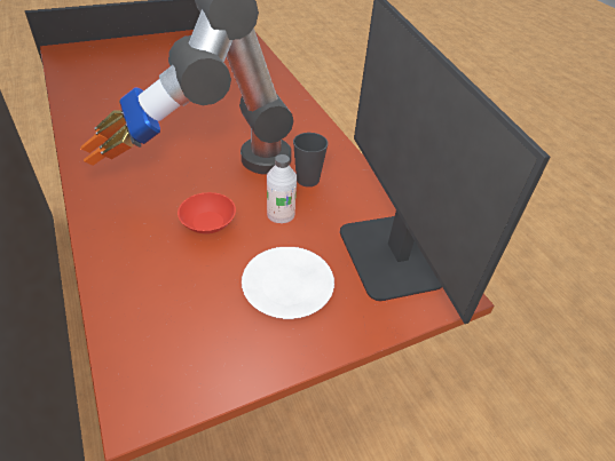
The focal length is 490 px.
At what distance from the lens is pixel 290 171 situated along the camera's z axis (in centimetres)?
102.9

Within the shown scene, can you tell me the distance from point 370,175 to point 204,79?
1.637 feet

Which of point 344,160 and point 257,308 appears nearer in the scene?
point 257,308

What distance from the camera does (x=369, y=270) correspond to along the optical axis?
100.2cm

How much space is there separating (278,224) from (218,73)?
0.348 meters

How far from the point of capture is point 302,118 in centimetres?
142.3

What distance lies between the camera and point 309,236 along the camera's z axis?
3.535ft

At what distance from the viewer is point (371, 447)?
1.497 meters

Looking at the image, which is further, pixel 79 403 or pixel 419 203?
pixel 79 403

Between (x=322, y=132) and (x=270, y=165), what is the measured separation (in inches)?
9.86

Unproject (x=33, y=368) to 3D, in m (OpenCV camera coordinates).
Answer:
(-0.637, 0.322, 1.154)

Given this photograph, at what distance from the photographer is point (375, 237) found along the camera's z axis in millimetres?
1072

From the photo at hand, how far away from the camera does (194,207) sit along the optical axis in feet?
3.602

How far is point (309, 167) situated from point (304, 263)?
0.849ft

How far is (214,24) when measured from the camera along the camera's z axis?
3.026 ft

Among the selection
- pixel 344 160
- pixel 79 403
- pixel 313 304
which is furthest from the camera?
pixel 79 403

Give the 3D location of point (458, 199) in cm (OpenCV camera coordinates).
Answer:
(23.1, -4.7, 73.6)
